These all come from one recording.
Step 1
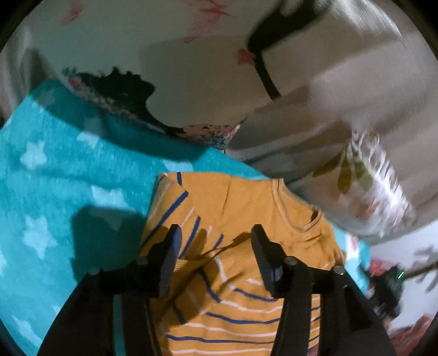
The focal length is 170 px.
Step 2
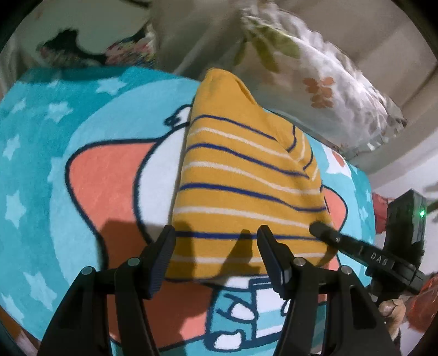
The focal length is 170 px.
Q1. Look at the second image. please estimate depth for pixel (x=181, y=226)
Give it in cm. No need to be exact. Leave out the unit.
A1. 14

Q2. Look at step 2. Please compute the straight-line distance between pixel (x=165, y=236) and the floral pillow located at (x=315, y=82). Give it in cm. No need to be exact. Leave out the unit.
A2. 32

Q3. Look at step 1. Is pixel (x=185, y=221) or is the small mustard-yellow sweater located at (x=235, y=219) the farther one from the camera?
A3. small mustard-yellow sweater located at (x=235, y=219)

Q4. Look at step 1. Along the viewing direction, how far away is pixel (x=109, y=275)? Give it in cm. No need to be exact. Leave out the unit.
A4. 6

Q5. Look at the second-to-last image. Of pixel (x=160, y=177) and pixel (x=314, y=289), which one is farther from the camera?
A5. pixel (x=160, y=177)

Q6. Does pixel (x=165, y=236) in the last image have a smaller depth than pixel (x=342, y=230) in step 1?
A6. yes

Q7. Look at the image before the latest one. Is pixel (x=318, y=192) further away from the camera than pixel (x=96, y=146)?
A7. yes

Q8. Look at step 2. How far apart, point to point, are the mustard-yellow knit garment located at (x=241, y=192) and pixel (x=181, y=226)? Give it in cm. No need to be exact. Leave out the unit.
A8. 6

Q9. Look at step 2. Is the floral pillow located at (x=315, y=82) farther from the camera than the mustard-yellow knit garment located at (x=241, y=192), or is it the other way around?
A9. floral pillow

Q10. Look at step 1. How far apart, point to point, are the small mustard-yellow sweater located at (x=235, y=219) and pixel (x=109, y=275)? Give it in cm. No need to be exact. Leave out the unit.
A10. 18

